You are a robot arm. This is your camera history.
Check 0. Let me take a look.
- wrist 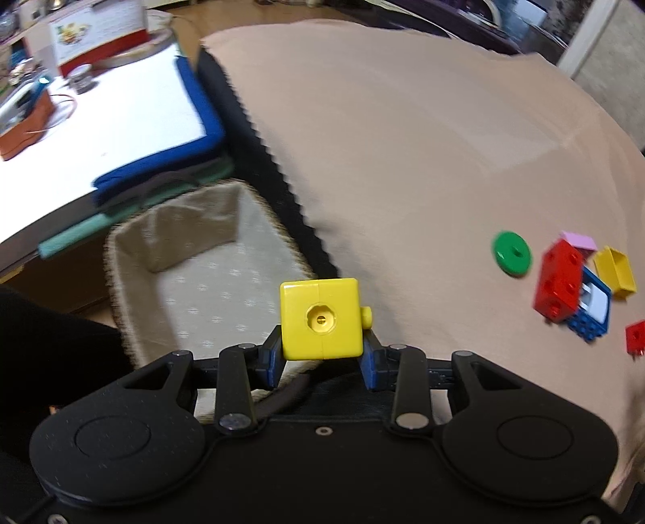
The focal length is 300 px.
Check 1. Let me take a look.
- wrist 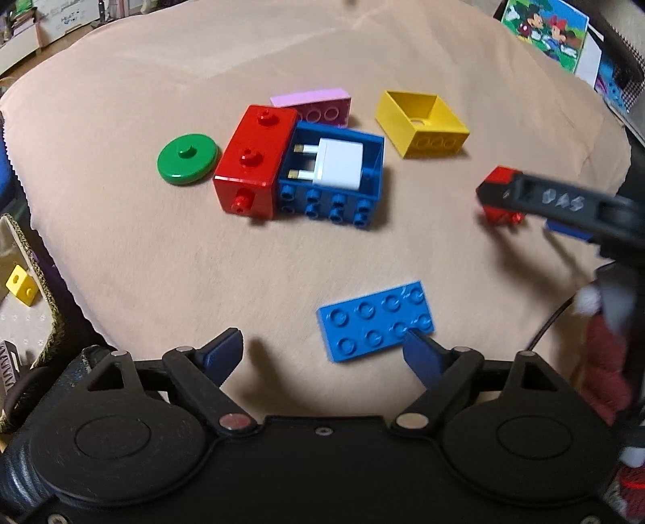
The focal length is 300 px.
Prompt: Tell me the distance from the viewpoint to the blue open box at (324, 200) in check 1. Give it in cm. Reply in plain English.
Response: Maybe 18 centimeters.

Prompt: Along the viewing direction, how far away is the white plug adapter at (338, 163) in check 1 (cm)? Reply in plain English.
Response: Looks like 18 centimeters.

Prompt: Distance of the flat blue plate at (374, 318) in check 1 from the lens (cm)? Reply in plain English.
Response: Roughly 17 centimeters.

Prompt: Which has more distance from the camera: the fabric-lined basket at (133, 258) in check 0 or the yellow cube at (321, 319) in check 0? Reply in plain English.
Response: The fabric-lined basket is the farther one.

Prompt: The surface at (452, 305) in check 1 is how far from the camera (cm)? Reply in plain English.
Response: 19 centimeters, roughly.

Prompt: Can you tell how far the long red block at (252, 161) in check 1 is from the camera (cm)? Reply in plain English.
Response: Approximately 16 centimeters.

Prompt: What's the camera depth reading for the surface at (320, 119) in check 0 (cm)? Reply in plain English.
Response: Maybe 34 centimeters.

